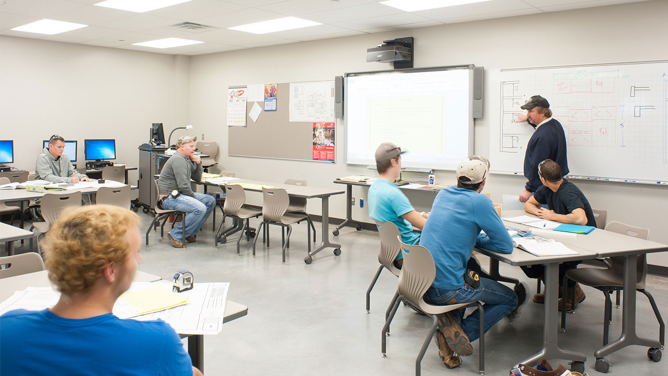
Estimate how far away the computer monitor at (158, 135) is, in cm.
818.0
